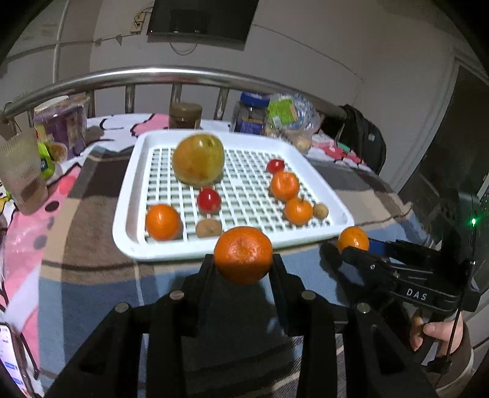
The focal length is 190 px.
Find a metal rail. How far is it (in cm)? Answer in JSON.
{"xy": [153, 75], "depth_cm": 37.2}
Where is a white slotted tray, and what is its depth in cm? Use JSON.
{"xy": [183, 249], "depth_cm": 15.4}
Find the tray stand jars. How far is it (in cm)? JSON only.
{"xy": [185, 115], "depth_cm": 33.5}
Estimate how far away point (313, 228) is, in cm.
21.3
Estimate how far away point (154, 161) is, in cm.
27.0
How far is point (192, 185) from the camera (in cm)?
24.6
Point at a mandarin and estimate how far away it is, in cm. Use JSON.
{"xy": [243, 256], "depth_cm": 10.5}
